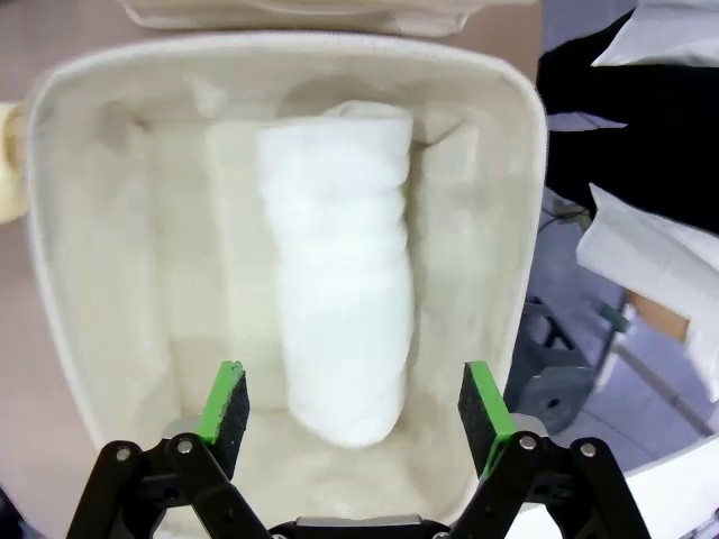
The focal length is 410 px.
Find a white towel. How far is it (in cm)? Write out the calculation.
Pixel: (337, 303)
Edge pixels: (276, 275), (410, 274)
Size in the image = sqrt((410 - 276)**2 + (275 - 274)**2) = 134 px
Real size ~ 7.3 cm
Depth = focal length * real size / size in the image = 410 * 7.3 / 134 = 22.3 cm
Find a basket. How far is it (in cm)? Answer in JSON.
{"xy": [51, 226], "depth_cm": 14.3}
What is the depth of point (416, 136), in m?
0.242
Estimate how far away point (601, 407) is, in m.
1.494
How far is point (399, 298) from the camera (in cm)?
21.8
